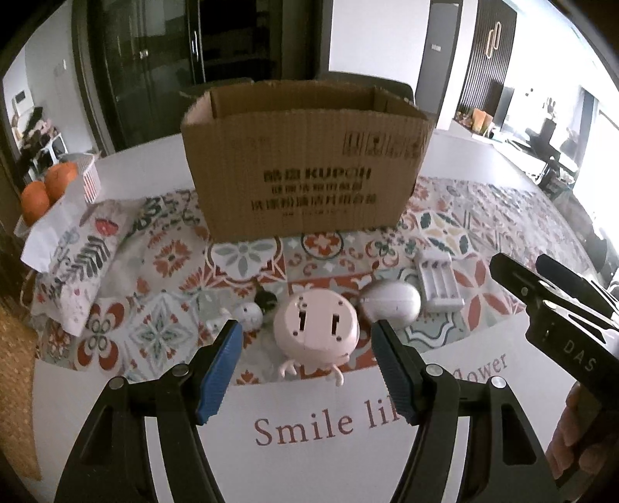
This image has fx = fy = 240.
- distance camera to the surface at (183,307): 0.217m
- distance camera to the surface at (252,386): 0.178m
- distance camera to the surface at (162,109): 0.478m
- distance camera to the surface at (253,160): 0.185m
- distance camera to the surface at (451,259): 0.267m
